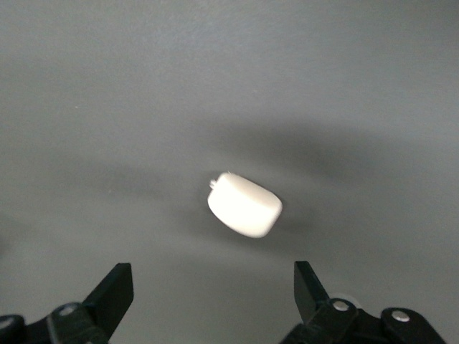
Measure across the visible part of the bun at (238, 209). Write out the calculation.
Actual span: about 4.7 cm
Edge pixels: (229, 227), (253, 182)
Span in pixels = sqrt((253 - 229)^2 + (227 - 182)^2) = 51 px
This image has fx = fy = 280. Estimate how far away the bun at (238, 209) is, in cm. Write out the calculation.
Depth = focal length * actual span / span in pixels = 280 * 4.7 / 51 = 25.8 cm
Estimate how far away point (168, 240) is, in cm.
29.7
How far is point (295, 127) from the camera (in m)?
0.245
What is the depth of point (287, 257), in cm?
29.0
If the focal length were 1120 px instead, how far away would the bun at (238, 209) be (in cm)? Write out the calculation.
Depth = focal length * actual span / span in pixels = 1120 * 4.7 / 51 = 103.2 cm
